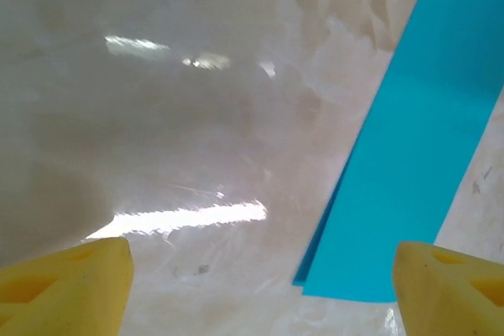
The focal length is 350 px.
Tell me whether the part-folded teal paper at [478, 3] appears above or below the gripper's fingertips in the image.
above
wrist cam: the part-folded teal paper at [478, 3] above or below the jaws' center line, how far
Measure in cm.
up 5.2cm
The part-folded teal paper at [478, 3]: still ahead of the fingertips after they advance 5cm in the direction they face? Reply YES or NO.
YES
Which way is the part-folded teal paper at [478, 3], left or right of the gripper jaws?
right
